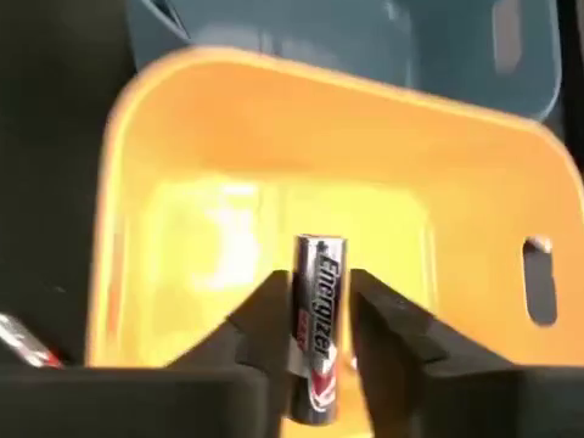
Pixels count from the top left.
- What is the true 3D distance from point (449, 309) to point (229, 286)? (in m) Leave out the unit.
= 0.177
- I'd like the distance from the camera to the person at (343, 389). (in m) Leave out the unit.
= No person in this image
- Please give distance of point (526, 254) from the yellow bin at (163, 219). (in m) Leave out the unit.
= 0.238
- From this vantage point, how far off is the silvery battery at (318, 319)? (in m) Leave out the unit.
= 0.093
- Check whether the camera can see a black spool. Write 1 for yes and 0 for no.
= 0
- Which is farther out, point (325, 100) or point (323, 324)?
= point (325, 100)
